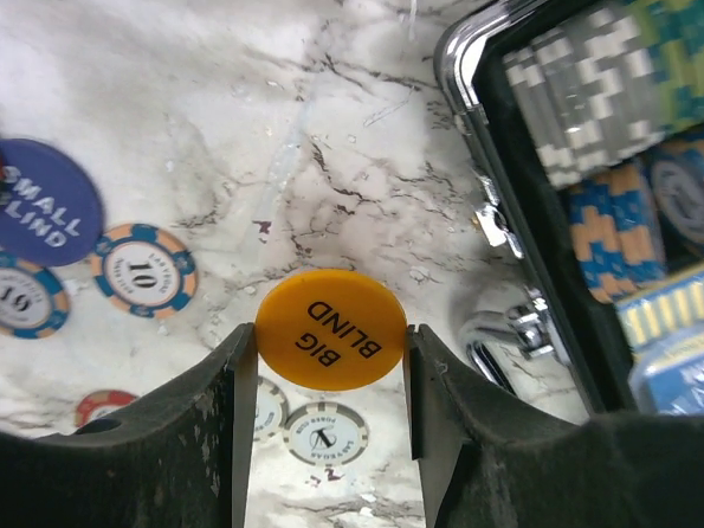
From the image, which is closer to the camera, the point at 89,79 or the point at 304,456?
the point at 89,79

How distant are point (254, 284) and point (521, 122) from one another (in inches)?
4.54

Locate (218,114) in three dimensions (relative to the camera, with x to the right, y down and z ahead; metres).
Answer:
(-0.044, -0.050, 0.156)

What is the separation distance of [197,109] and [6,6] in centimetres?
6.1

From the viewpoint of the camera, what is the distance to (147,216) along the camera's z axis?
0.173m

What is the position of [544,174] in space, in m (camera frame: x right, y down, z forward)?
(0.050, -0.023, 0.119)

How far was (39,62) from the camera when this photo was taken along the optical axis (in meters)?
0.150

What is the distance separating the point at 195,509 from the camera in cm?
7.6

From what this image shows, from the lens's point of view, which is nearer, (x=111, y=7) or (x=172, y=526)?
(x=172, y=526)

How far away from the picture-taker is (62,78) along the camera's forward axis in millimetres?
152

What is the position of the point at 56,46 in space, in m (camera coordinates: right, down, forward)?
(-0.093, -0.068, 0.148)

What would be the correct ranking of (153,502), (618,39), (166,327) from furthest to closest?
(166,327), (618,39), (153,502)

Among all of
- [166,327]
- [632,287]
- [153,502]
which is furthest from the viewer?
[166,327]

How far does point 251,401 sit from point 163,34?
0.115m

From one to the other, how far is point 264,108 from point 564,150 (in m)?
0.094

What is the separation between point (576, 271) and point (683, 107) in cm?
4.9

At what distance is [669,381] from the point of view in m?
0.162

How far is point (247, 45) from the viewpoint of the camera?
14.7 centimetres

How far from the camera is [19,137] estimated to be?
0.529ft

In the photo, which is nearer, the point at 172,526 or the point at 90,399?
the point at 172,526

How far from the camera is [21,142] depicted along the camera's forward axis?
0.526 feet

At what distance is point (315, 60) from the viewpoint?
0.148 meters

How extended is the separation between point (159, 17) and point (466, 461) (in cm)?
15.0
